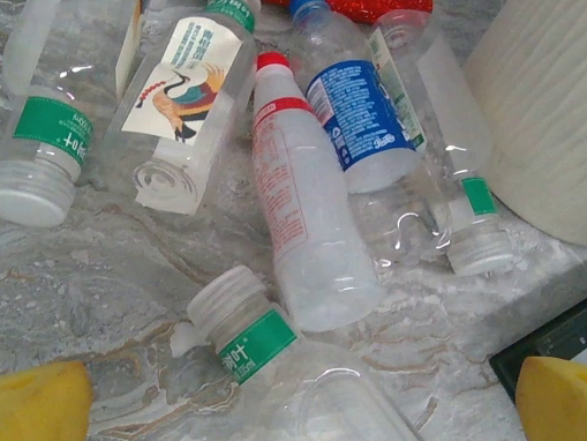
the whitish red-capped bottle located at column 301, row 215 observed depth	0.245 meters
sensor-to-marble table located at column 70, row 294 distance	0.242 meters
estimated depth of the surface at column 24, row 387	0.078 meters
